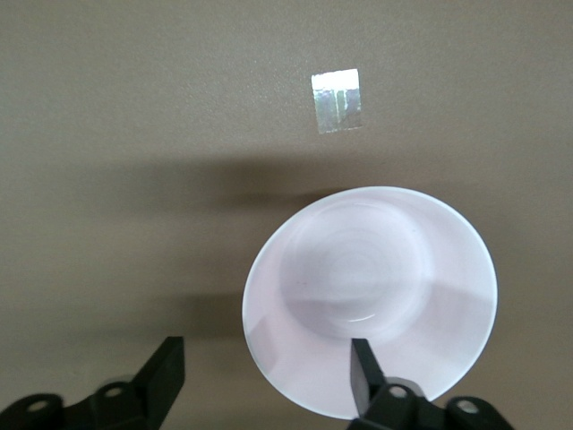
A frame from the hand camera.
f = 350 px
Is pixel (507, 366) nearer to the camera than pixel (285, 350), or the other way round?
pixel (285, 350)
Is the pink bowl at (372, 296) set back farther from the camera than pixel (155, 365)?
yes
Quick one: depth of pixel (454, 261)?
18.1 cm
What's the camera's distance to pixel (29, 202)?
18.8 cm
